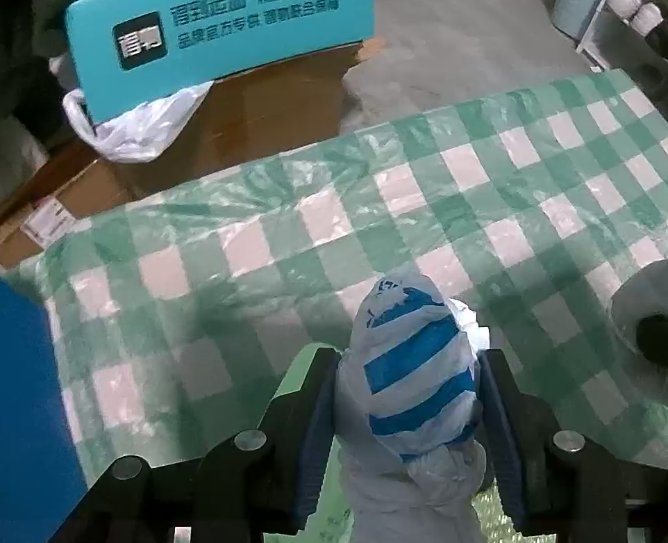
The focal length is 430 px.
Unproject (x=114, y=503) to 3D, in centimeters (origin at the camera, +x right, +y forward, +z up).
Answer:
(-4.2, 6.3, -4.2)

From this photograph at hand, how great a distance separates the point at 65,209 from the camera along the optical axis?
56.3 cm

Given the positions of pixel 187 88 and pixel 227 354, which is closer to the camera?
pixel 227 354

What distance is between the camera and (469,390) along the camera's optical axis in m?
0.098

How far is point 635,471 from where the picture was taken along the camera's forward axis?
0.062m

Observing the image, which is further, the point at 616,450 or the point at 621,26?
the point at 621,26

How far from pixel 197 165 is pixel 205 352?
1.189ft

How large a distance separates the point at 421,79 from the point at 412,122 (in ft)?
2.179

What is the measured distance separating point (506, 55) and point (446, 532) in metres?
1.139

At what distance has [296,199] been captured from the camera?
0.967 feet

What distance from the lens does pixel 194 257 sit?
0.276 meters

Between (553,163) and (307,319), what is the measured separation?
0.811 feet

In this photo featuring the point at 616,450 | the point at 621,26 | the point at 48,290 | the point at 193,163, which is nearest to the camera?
the point at 616,450

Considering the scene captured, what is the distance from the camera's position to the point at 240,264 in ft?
0.915

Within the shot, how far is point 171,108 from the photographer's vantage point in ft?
1.333

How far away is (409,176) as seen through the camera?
1.012 feet

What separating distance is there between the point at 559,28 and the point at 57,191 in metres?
1.364

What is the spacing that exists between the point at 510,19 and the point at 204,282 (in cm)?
122.8

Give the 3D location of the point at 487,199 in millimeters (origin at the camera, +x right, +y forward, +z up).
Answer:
(117, 310, 55)

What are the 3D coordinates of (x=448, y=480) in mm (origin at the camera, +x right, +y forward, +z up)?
(26, 93, -52)

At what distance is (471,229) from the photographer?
0.301 metres

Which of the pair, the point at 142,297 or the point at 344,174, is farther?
the point at 344,174

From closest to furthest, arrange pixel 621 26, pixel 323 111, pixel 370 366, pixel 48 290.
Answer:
pixel 370 366
pixel 48 290
pixel 323 111
pixel 621 26
